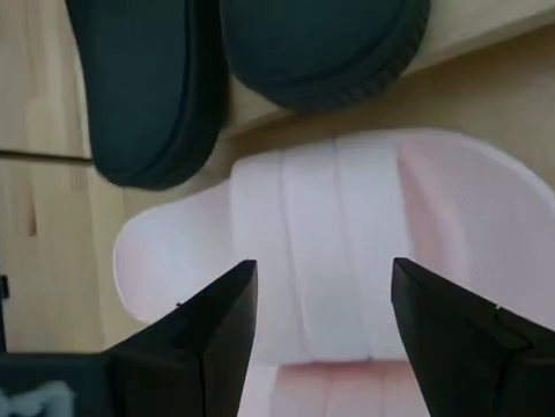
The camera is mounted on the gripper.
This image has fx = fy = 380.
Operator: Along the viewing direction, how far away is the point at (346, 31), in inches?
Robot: 4.6 in
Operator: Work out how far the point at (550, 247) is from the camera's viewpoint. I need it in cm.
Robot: 14.5 cm
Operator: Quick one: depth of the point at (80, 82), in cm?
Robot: 33.5 cm
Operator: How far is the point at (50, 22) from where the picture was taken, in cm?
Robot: 36.1 cm
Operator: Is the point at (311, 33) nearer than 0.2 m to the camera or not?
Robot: Yes
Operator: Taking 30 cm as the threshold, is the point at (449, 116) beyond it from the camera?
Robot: No
